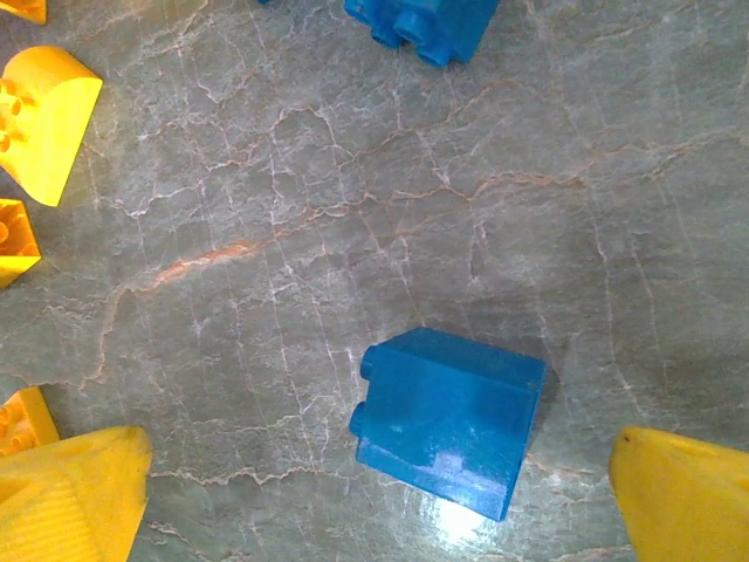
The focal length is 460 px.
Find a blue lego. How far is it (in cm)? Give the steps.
Pixel: (442, 422)
Opposite edges: (366, 396), (527, 443)
Apparent size = sqrt((527 - 366)**2 + (443 - 396)**2) = 168 px
True size ~ 3.9 cm
Distance from the camera = focal length * true size / apparent size = 460 * 3.9 / 168 = 10.7 cm
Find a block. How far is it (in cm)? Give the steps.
Pixel: (48, 90)
Opposite edges: (15, 179), (62, 51)
Apparent size = sqrt((62 - 15)**2 + (179 - 51)**2) = 136 px
True size ~ 5.9 cm
Distance from the camera = focal length * true size / apparent size = 460 * 5.9 / 136 = 20.0 cm
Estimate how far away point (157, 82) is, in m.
0.182
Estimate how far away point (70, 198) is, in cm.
20.8
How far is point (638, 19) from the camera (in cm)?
11.3
